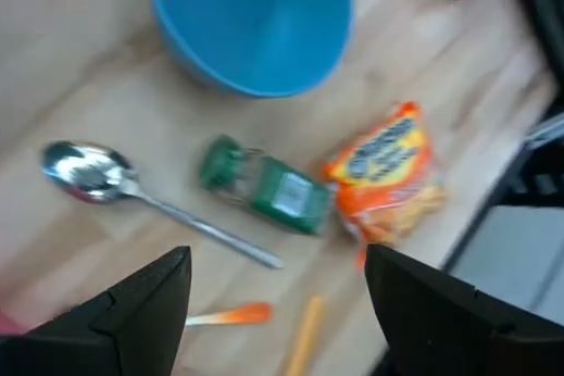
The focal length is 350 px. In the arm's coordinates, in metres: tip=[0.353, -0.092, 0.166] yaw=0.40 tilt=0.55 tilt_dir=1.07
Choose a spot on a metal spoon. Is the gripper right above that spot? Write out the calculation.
Metal spoon: pixel (120, 189)
Going straight down, the gripper lands at: (162, 218)
Gap right in the image ~ -0.031 m
Gap up in the image ~ 0.022 m
Image right, in the arm's axes = (cos(yaw), sin(yaw)) = (cos(0.40), sin(0.40)) = (0.921, 0.389)
Image up, in the arm's axes = (-sin(yaw), cos(yaw)) = (-0.389, 0.921)
Move = gap right * image right + gap up * image up = -0.031 * (0.921, 0.389) + 0.022 * (-0.389, 0.921) = (-0.037, 0.008) m
Target = tip + move = (0.353, -0.092) + (-0.037, 0.008) = (0.316, -0.084) m
Distance to move = sqrt((-0.037)**2 + 0.008**2) = 0.038 m
Lined up (within 0.02 m)? 0.038 >= 0.02, so no
